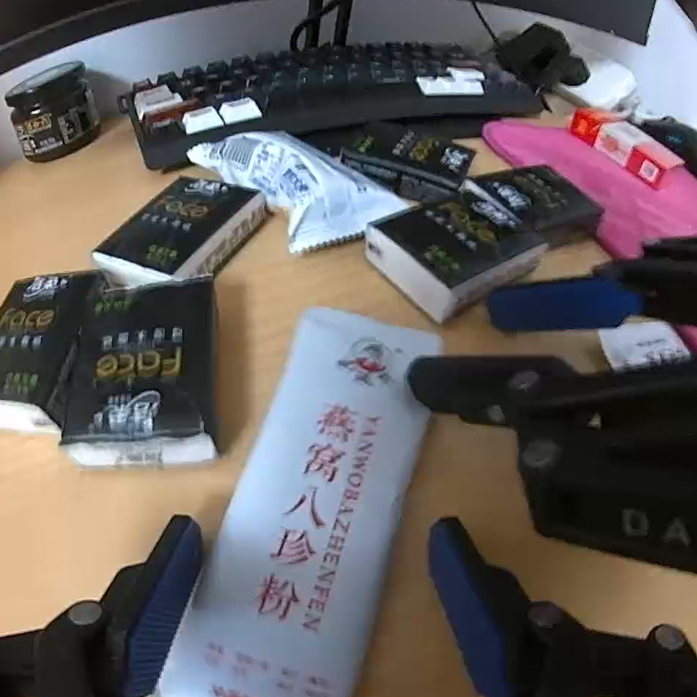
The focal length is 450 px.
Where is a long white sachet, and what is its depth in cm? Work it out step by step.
Location: (310, 531)
Edge pixels: (223, 520), (387, 567)
Apparent size = √((387 − 223)² + (567 − 520)²) = 171 px
Actual size ≈ 4.6 cm
Depth = focal length × actual size ÷ apparent size = 450 × 4.6 ÷ 171 = 12.1 cm
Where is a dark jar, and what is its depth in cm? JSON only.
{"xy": [53, 112], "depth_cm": 23.2}
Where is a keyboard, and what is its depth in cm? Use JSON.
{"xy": [317, 90], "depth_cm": 24.1}
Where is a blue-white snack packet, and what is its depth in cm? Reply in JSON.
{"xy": [295, 179], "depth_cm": 17.8}
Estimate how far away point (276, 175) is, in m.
0.183
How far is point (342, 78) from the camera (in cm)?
24.9
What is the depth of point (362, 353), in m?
0.152
